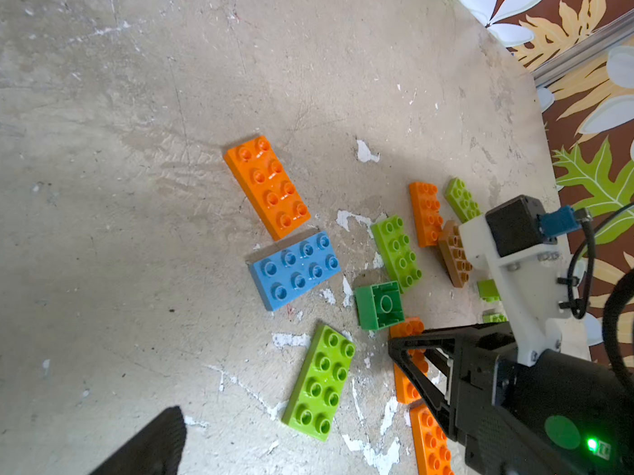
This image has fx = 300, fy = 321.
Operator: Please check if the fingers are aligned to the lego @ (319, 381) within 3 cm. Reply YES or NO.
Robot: NO
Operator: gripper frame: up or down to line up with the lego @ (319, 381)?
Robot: The gripper should go down.
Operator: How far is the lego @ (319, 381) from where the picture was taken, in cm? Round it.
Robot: I'd say 20 cm.
